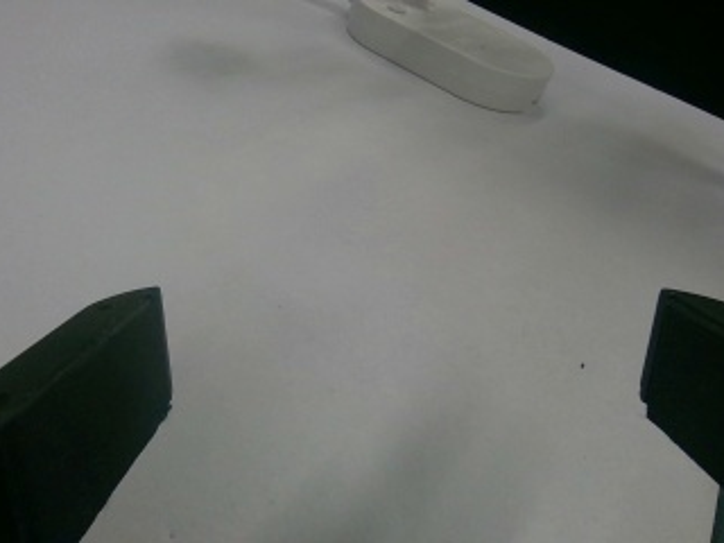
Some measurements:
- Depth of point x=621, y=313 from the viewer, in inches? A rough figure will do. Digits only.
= 9
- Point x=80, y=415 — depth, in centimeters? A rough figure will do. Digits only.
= 6
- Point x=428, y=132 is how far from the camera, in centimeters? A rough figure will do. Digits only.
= 32
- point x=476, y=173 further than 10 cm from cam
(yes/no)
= Yes.
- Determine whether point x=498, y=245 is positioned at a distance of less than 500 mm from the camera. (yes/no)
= Yes.
